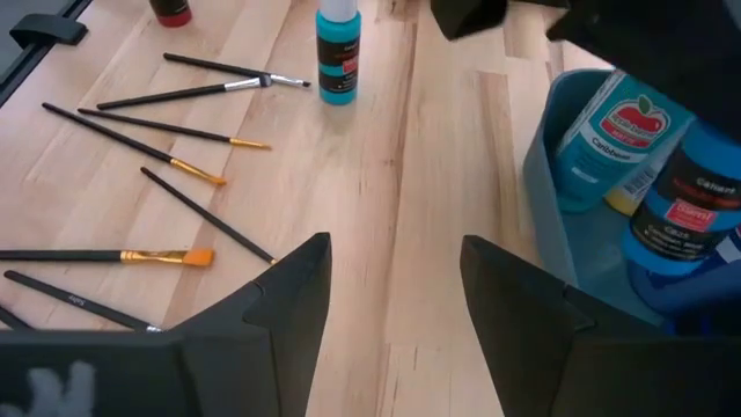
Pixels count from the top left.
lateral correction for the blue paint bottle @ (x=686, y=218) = right
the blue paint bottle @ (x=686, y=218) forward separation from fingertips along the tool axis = 4.6 centimetres
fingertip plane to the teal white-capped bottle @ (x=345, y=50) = 21.1 centimetres
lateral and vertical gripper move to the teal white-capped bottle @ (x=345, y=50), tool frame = left: 2.8 centimetres, up: 6.9 centimetres
